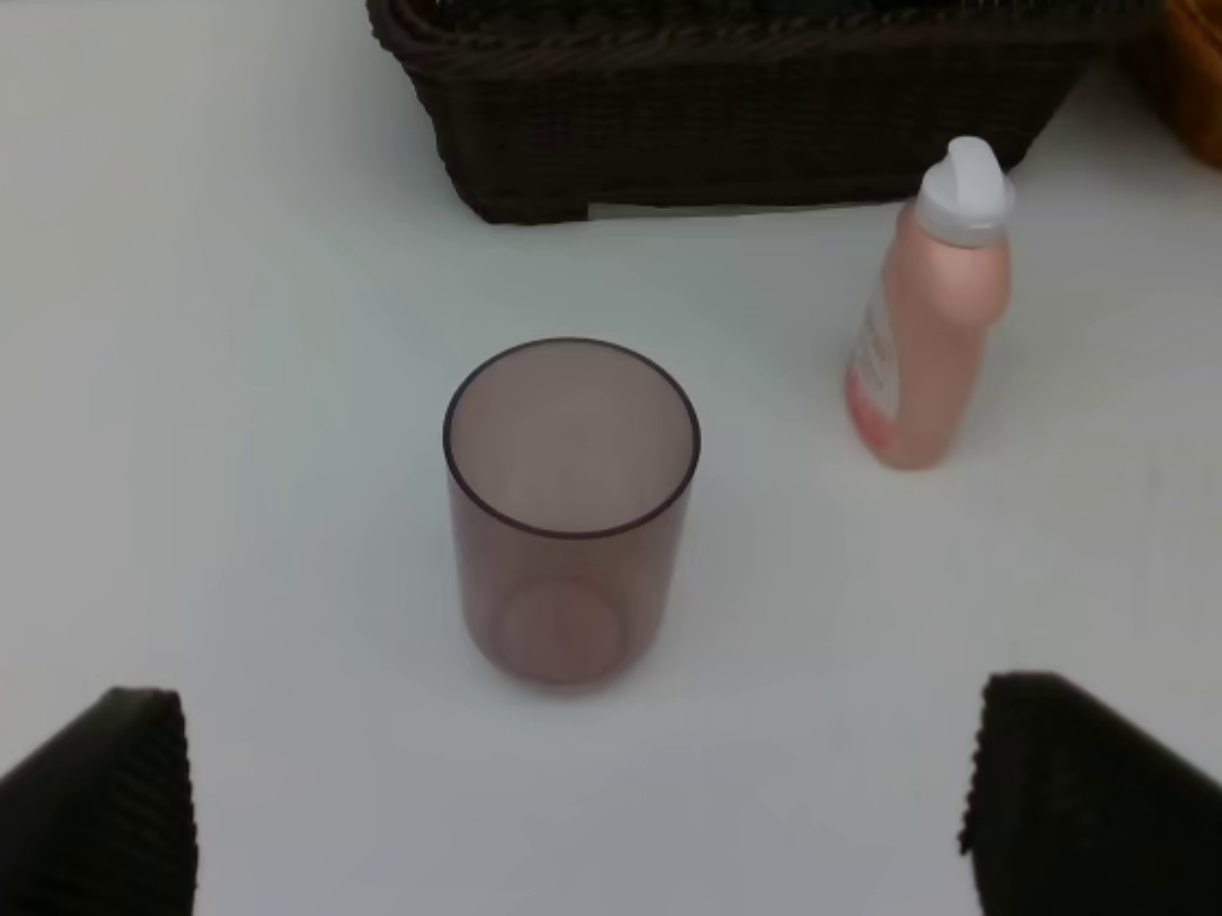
the mauve cup located at (571,437) grasp width ... 2.5 inches
true length of the mauve cup located at (571,437) ... 4.1 inches
the pink bottle located at (945,281) distance from viewpoint ... 16.3 inches
the pink bottle located at (945,281) aperture needed ... 1.6 inches
sensor-to-dark basket located at (658,37) distance ... 18.5 inches
